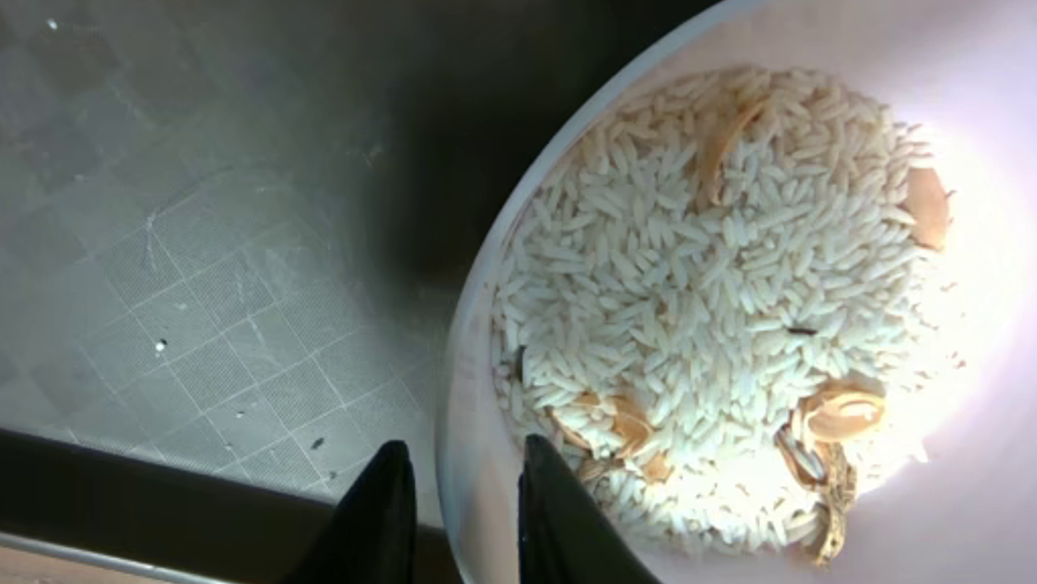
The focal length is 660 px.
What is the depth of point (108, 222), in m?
0.12
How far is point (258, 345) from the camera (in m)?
0.13
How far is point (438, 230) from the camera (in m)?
0.12
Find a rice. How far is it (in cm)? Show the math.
Position in the image: (726, 299)
Endpoints: (707, 550), (753, 65)
Span in the image = sqrt((753 - 707)**2 + (550 - 65)**2) = 487 px
Actual span ~ 8.8 cm
Depth = focal length * actual span / span in the image = 660 * 8.8 / 487 = 11.9 cm
